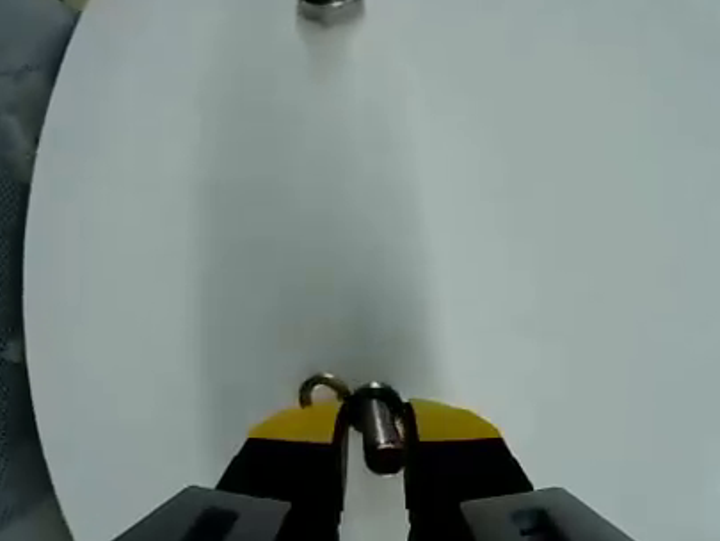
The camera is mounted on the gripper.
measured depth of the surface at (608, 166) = 5.9 inches
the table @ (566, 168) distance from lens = 5.9 inches
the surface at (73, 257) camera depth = 5.6 inches
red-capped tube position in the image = not visible
